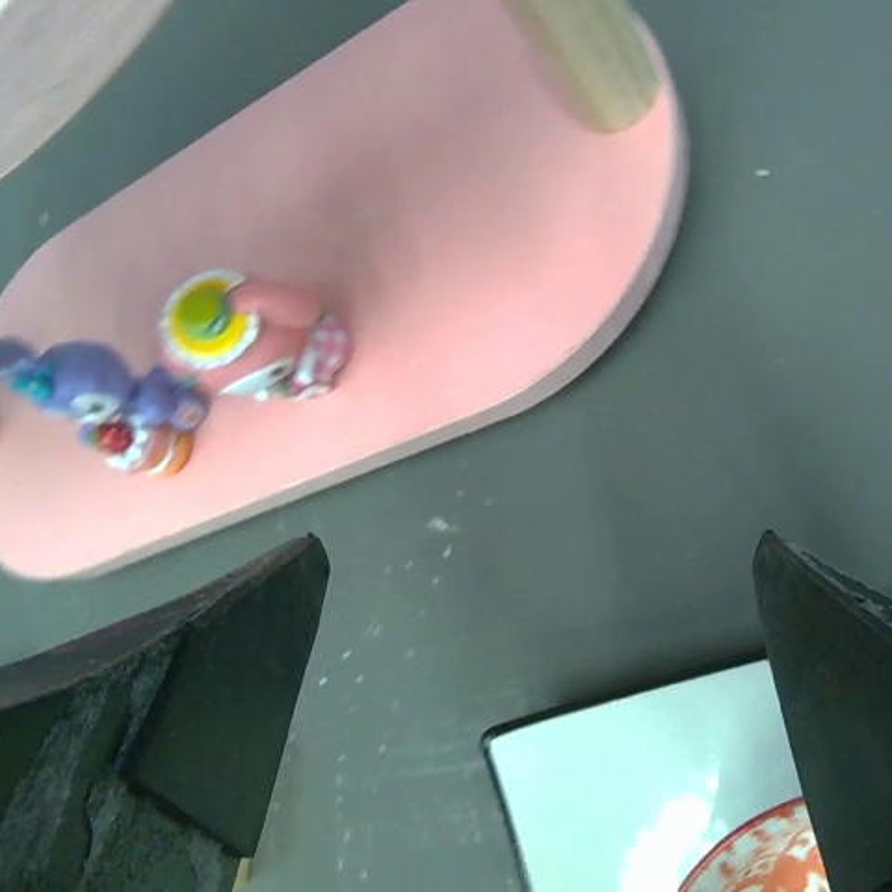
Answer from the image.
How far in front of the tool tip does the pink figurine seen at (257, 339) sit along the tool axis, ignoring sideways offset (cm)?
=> 9.5 cm
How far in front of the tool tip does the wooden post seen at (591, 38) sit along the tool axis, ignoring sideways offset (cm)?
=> 13.8 cm
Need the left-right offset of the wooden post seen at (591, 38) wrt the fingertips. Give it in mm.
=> right: 14 mm
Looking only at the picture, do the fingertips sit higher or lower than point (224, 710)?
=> higher
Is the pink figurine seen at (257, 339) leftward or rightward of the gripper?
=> left
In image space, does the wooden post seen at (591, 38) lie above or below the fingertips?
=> above
